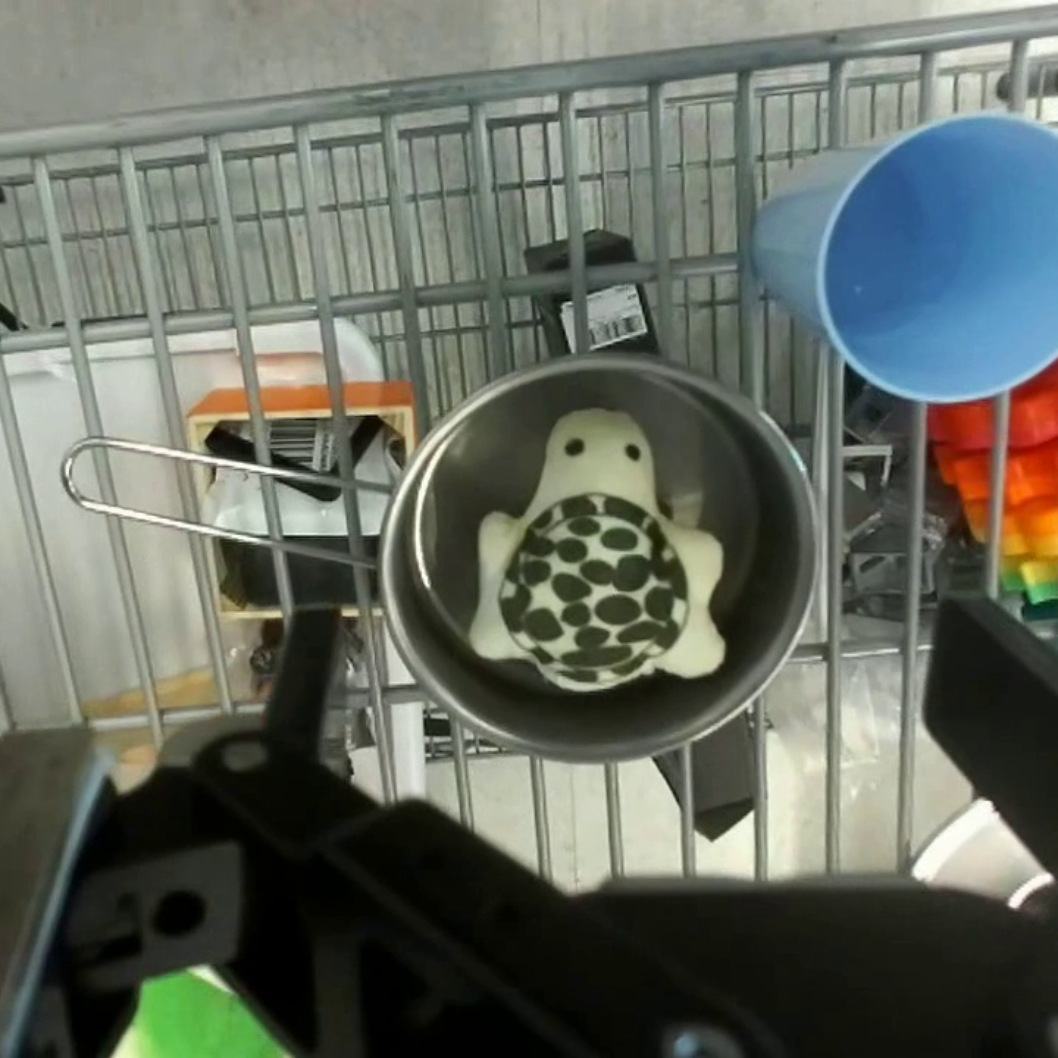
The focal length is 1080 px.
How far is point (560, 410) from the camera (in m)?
0.266
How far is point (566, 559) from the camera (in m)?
0.271
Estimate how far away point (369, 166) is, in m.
0.900
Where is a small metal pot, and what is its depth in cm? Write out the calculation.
Position in the image: (732, 475)
Opposite edges: (382, 556), (816, 556)
Apparent size = 816 - 382 = 434 px
Actual size ≈ 9.9 cm
Distance from the camera = focal length * actual size / apparent size = 1080 * 9.9 / 434 = 24.6 cm
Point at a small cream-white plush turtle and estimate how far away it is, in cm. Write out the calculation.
Position in the image: (601, 575)
Opposite edges: (593, 409), (598, 689)
Apparent size = sqrt((598 - 593)^2 + (689 - 409)^2) = 280 px
Actual size ≈ 7.1 cm
Distance from the camera = focal length * actual size / apparent size = 1080 * 7.1 / 280 = 27.4 cm
